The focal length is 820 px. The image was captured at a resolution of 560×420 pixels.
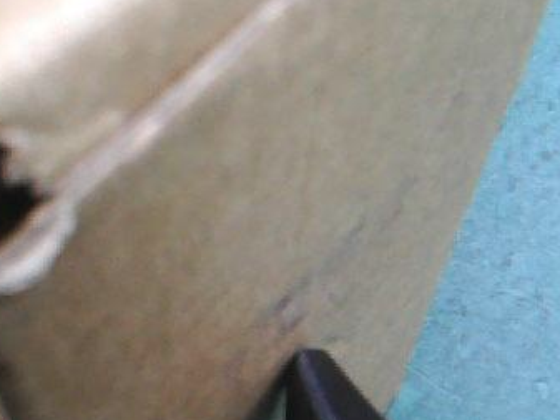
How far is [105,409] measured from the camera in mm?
73

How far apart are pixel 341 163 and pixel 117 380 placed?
1.36 inches

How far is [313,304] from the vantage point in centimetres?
10.9

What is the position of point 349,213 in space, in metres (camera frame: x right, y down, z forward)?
(0.008, 0.000, 0.102)

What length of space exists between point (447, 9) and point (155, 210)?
47 millimetres

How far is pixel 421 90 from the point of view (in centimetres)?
10.0

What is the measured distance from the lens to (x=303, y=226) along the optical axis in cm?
9.1

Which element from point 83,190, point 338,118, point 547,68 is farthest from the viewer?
point 547,68

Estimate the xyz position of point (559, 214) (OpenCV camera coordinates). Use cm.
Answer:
(8.4, 0.1, 26.4)

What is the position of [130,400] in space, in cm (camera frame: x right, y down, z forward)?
(-1.4, 1.8, 7.6)

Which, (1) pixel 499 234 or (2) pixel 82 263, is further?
(1) pixel 499 234

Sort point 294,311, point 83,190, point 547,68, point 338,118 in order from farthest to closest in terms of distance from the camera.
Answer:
1. point 547,68
2. point 294,311
3. point 338,118
4. point 83,190

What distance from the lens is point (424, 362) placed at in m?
0.24

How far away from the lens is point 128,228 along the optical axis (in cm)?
6.1

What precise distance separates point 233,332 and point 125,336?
0.075 ft

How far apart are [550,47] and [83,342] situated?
0.858 feet

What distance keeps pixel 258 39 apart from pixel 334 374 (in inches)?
2.35

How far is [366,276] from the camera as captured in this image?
0.409 ft

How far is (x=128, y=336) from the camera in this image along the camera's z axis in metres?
0.07

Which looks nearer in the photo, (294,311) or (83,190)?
(83,190)

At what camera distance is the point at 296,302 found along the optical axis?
0.337ft

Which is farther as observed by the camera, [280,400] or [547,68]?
[547,68]
